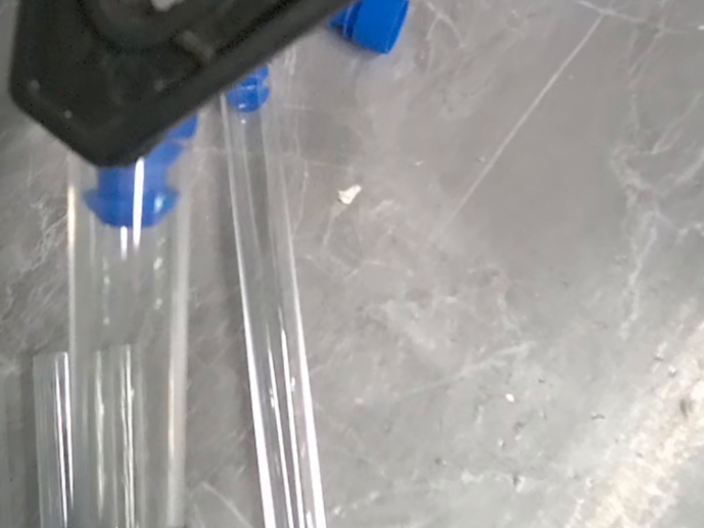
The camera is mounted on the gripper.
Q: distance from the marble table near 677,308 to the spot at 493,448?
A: 56 mm
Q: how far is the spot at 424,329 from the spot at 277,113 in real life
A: 67 mm
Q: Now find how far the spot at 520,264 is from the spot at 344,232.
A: 44 mm
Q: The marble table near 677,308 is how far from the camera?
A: 201 mm
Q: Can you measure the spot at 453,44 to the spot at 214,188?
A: 76 mm
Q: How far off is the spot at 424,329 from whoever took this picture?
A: 194 mm
